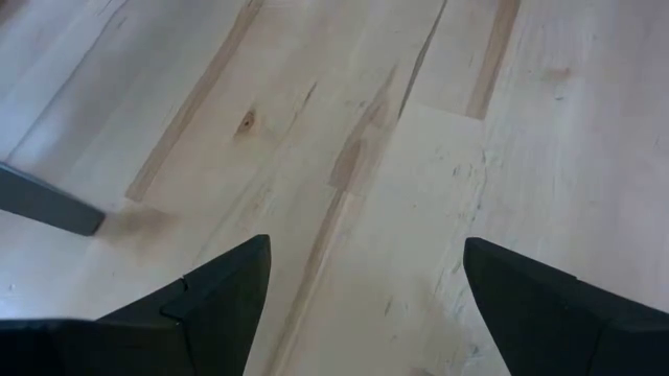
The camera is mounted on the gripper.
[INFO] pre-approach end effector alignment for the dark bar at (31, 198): Left 14.6 cm, up 0.1 cm
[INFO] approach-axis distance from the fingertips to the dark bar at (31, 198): 4.1 cm
